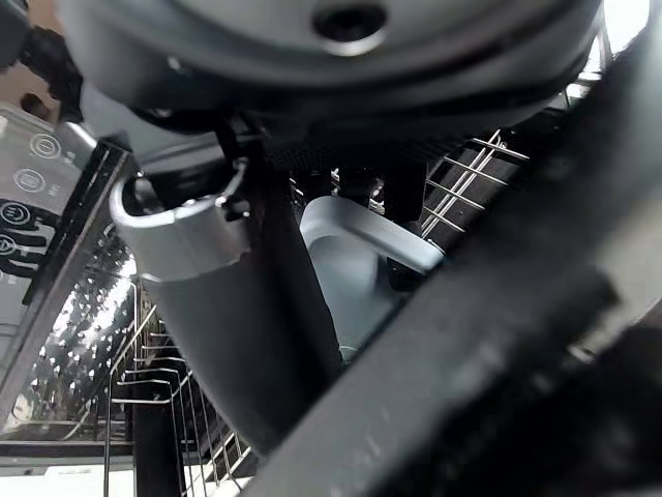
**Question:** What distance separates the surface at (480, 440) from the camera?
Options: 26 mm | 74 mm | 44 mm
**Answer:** 44 mm

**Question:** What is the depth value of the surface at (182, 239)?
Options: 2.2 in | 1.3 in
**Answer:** 2.2 in

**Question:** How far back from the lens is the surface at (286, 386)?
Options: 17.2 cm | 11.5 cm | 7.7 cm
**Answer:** 7.7 cm

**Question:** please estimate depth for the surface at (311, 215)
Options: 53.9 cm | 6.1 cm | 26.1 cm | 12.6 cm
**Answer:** 12.6 cm

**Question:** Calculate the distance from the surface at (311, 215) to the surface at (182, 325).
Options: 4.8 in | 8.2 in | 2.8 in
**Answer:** 2.8 in

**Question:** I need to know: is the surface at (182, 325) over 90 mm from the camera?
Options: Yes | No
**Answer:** No

